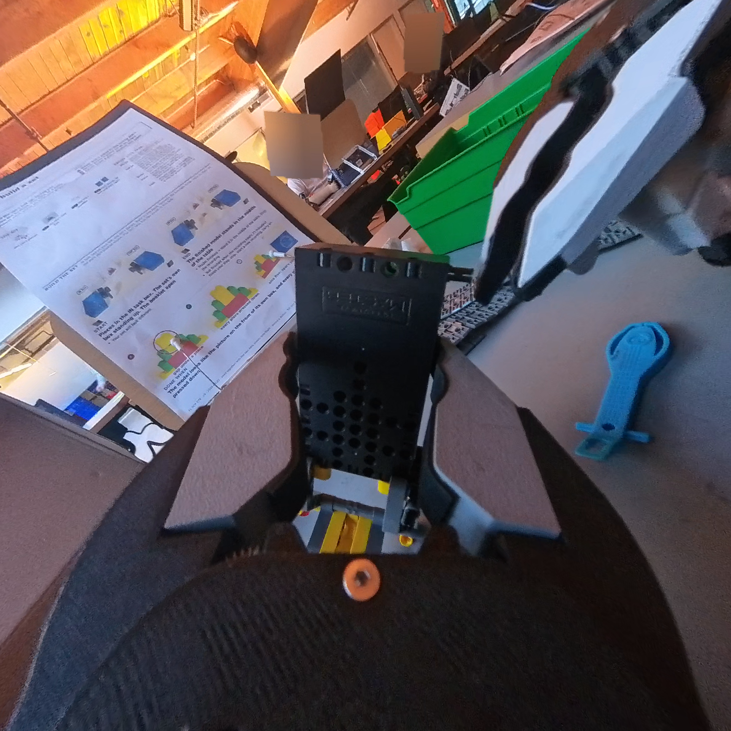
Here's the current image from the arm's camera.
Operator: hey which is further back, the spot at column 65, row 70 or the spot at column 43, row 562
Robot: spot at column 65, row 70
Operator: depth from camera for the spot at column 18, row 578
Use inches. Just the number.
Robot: 12.7
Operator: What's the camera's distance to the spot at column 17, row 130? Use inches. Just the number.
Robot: 142.8
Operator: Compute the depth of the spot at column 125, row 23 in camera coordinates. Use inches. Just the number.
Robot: 146.6
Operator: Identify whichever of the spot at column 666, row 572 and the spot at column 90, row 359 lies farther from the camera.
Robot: spot at column 90, row 359
